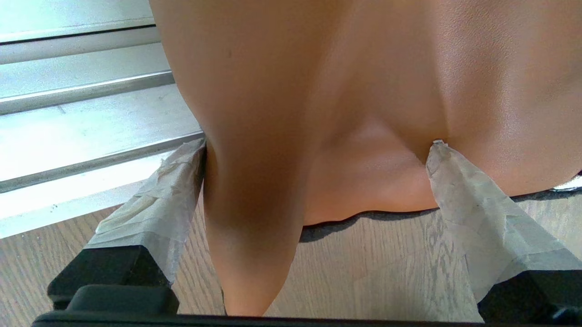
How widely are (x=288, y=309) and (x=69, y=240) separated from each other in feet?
0.783

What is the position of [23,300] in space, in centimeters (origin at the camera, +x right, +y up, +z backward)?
(-22.6, -11.2, -24.6)

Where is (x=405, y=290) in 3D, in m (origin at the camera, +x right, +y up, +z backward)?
(0.161, -0.175, -0.418)

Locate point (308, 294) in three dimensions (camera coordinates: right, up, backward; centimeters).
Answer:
(2.0, -15.5, -35.8)

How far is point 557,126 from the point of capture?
5.66 inches

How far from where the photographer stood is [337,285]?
0.372 metres

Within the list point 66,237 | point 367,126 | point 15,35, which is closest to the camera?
point 367,126

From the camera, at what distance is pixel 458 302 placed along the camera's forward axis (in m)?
0.468

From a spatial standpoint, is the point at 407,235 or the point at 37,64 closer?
the point at 37,64

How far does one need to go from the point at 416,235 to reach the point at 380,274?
0.238ft

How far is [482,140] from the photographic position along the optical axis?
14.3 cm

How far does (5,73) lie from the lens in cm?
17.5

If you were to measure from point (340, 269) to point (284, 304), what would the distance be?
8.0 cm

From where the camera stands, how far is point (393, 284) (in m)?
0.407

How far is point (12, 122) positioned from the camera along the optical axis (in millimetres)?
174

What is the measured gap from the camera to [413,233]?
1.307ft

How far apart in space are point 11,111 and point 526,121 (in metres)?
0.284

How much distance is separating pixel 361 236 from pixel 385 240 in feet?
0.128

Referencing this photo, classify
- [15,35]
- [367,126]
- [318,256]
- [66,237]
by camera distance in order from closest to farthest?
[367,126] < [15,35] < [66,237] < [318,256]

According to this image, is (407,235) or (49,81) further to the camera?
(407,235)

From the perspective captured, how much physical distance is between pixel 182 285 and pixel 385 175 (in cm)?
24.9

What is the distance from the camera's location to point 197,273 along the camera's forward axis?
29.6 centimetres

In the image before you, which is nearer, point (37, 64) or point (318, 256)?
point (37, 64)
